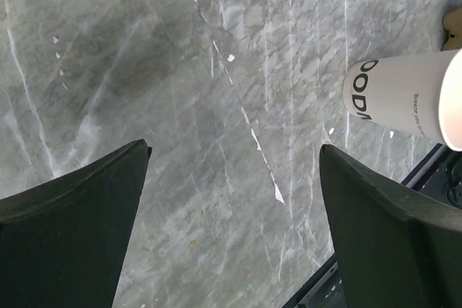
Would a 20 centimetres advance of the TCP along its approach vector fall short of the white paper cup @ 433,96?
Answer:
no
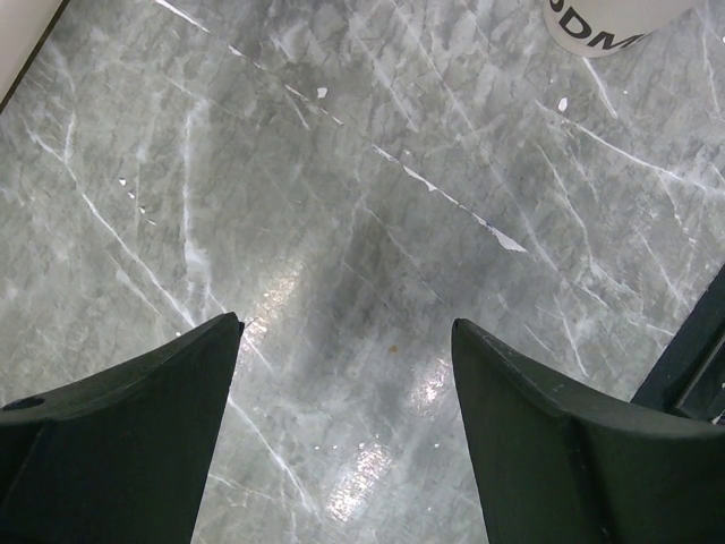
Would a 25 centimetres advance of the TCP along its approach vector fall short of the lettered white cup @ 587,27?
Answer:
no
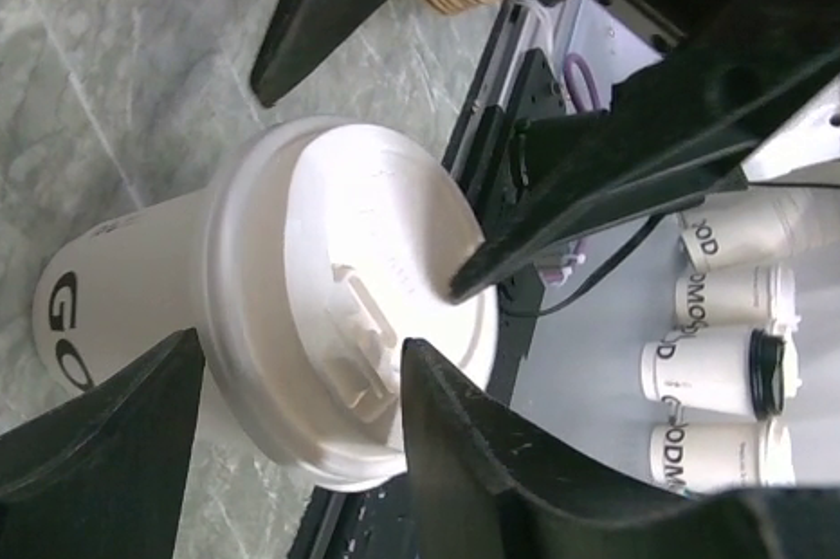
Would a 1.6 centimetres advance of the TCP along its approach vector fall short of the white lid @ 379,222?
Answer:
yes
